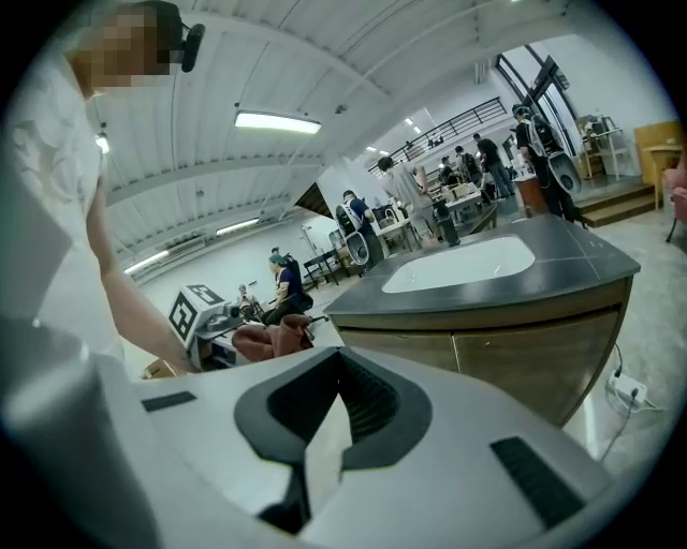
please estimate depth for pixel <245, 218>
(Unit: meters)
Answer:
About 3.94m from the camera.
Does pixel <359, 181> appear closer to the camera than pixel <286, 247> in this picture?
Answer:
yes
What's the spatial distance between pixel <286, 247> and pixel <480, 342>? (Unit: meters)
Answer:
Around 5.38m, point to point.
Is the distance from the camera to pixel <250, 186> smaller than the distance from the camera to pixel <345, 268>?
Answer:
yes
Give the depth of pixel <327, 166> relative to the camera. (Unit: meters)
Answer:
About 3.39m.
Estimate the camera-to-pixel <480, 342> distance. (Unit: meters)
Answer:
I'd say 0.27m.
